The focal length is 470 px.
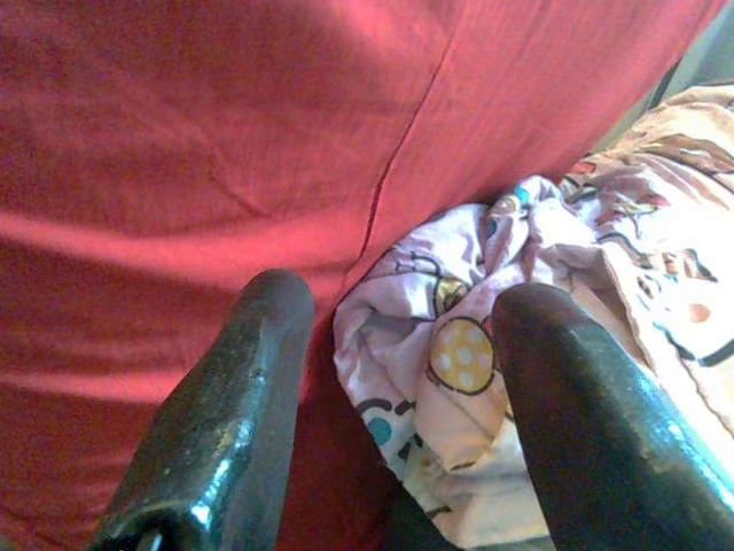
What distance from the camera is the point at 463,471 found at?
0.373m

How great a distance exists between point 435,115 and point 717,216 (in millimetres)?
653

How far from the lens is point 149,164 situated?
17.2 cm

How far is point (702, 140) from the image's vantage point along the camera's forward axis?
3.001 feet

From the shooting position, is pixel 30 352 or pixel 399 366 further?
pixel 399 366

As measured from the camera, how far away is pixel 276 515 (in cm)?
7.2

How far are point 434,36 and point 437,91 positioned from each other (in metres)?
0.043

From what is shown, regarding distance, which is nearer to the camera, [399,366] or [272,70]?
[272,70]

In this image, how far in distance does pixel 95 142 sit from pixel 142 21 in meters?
0.043

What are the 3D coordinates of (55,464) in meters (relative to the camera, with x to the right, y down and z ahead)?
(-0.185, 0.112, 0.272)

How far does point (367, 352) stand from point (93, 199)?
1.069 ft

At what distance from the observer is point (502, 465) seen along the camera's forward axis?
36.2cm

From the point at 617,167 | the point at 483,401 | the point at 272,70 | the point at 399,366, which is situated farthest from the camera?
the point at 617,167

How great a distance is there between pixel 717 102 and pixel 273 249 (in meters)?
1.251

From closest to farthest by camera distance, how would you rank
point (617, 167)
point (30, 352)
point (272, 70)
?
1. point (272, 70)
2. point (30, 352)
3. point (617, 167)

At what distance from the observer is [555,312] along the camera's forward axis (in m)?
0.083

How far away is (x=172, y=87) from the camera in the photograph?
0.157m

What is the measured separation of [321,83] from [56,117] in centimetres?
9.8

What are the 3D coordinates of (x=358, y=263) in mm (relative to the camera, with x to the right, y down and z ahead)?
(-8, -11, 396)

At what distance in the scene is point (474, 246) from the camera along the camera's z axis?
51.1cm

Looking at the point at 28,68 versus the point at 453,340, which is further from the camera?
the point at 453,340

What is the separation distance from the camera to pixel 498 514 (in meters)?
0.394

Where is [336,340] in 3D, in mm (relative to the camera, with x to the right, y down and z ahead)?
(-31, 65, 467)
